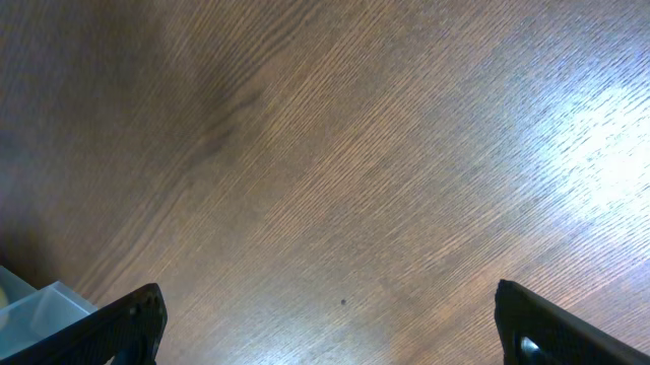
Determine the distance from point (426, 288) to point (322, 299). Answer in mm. 89 millimetres
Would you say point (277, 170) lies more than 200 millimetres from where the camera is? yes
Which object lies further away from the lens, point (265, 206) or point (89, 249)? point (89, 249)
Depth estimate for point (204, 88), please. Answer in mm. 251 millimetres
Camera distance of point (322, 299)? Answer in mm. 290 millimetres
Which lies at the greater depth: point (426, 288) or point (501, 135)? point (426, 288)
